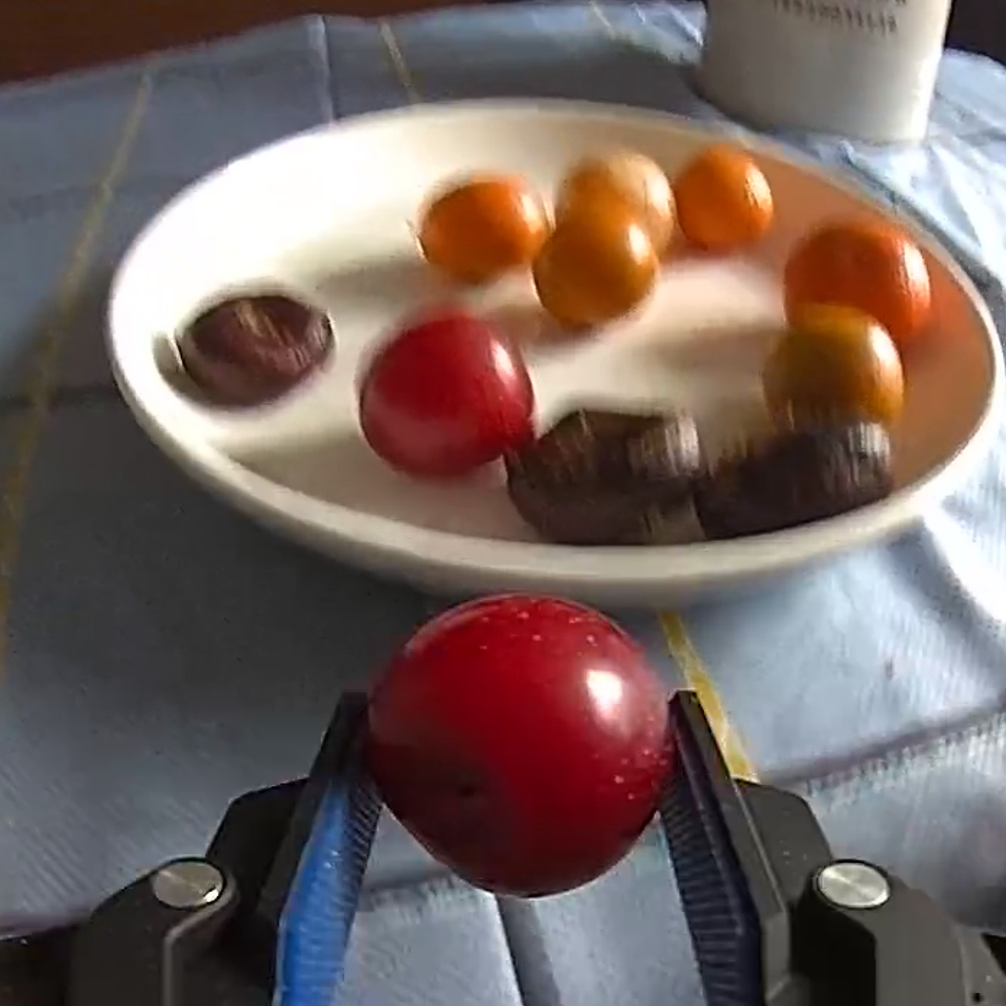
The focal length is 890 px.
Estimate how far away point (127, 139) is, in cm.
40.8
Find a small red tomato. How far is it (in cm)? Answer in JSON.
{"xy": [444, 392], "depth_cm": 19.2}
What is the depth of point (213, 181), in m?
0.277
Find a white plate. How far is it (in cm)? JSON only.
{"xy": [315, 216], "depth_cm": 30.1}
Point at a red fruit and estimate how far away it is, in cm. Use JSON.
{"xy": [516, 724], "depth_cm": 9.6}
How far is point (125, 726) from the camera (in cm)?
17.2
